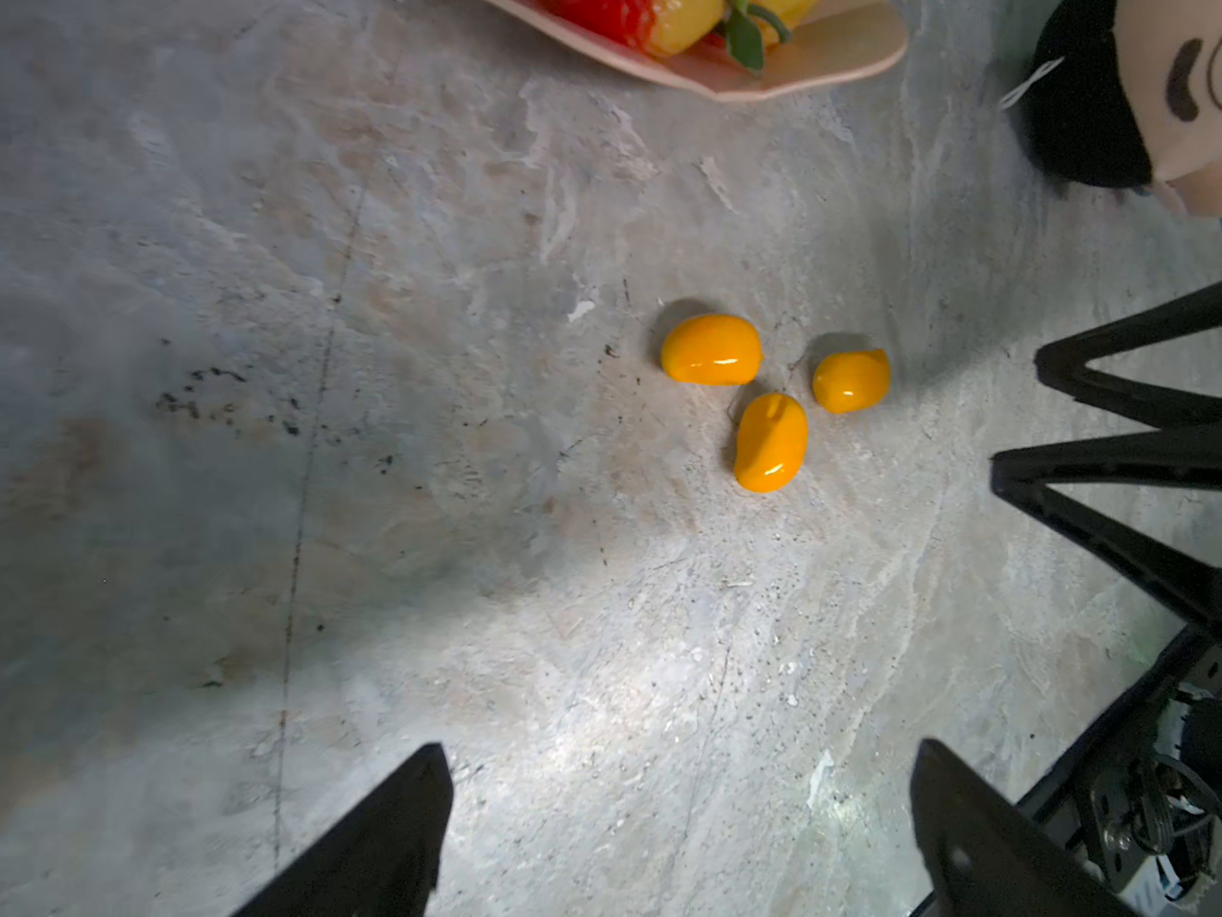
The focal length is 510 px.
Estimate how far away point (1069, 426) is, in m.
0.31
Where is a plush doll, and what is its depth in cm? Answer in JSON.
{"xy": [1154, 93], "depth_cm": 24.2}
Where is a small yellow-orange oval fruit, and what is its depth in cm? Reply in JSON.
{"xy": [711, 348], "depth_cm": 18.5}
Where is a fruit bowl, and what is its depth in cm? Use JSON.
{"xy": [848, 43], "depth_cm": 16.2}
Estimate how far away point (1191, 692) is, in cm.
33.5
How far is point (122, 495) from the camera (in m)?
0.13
